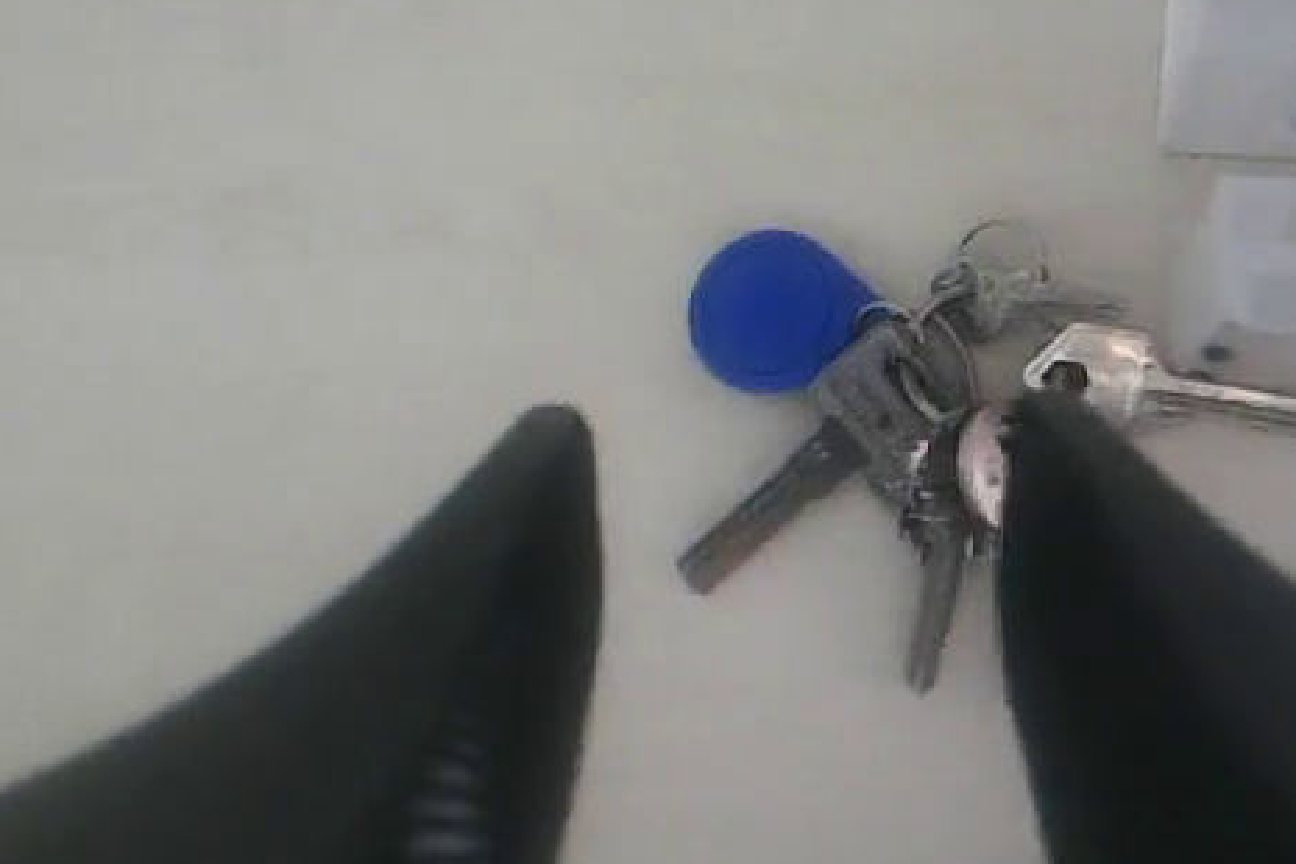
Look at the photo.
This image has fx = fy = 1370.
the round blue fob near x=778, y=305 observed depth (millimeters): 255
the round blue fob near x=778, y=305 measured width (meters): 0.031
